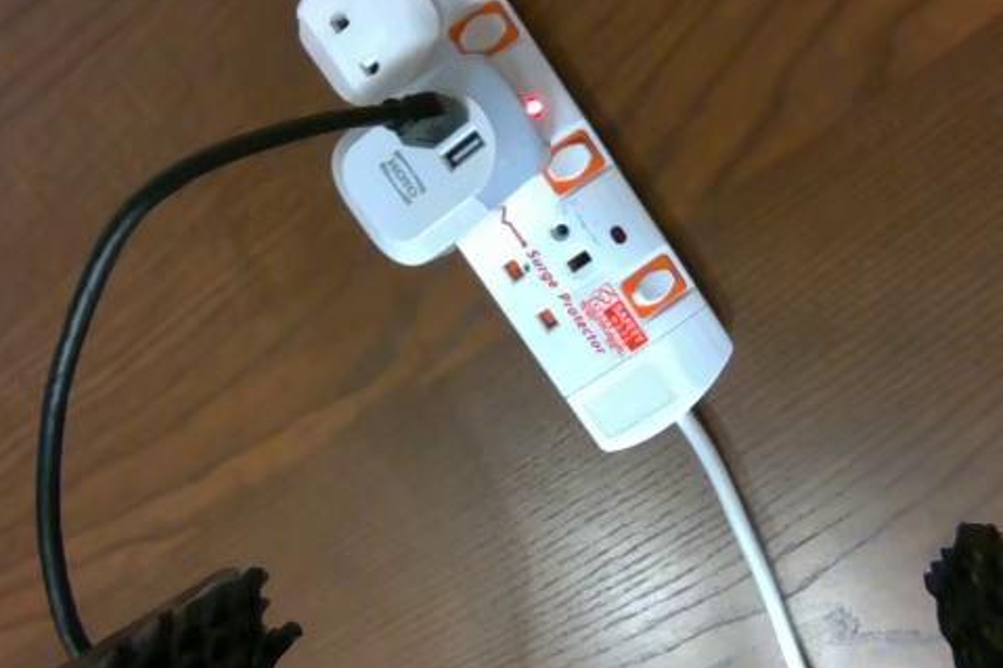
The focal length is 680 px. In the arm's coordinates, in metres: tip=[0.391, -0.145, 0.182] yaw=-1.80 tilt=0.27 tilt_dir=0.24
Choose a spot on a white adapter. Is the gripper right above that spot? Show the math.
White adapter: pixel (530, 143)
Spot straight below the gripper: (635, 371)
Error right in the image: about -0.033 m
Error up in the image: about 0.079 m
Image right, in the arm's axes = (cos(yaw), sin(yaw)) = (cos(-1.80), sin(-1.80)) = (-0.227, -0.974)
Image up, in the arm's axes = (-sin(yaw), cos(yaw)) = (0.974, -0.227)
Move = error right * image right + error up * image up = -0.033 * (-0.227, -0.974) + 0.079 * (0.974, -0.227) = (0.084, 0.014) m
Target = tip + move = (0.391, -0.145) + (0.084, 0.014) = (0.475, -0.131) m
Distance to move = sqrt(0.084^2 + 0.014^2) = 0.085 m
Lined up (within 0.02 m)? 0.085 >= 0.02, so no
